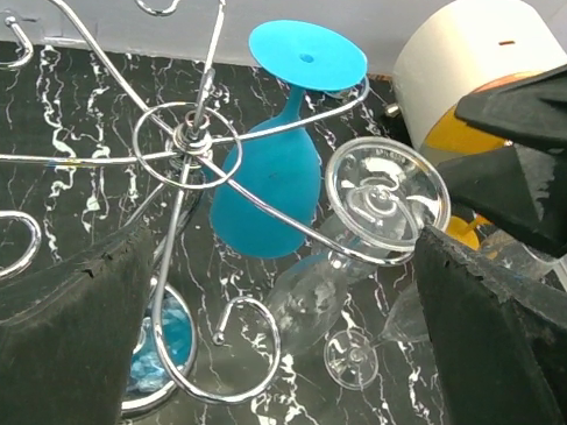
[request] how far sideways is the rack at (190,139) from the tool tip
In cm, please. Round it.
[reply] 5 to the left
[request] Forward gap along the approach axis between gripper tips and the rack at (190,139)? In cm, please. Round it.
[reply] 9
